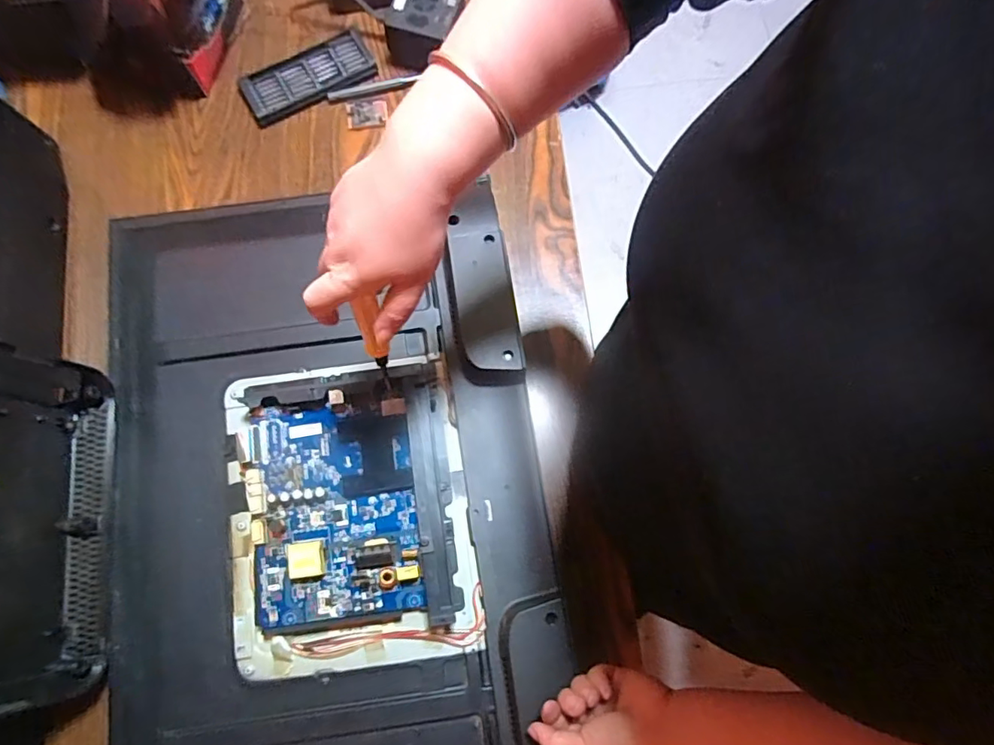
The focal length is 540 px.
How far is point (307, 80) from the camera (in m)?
0.616
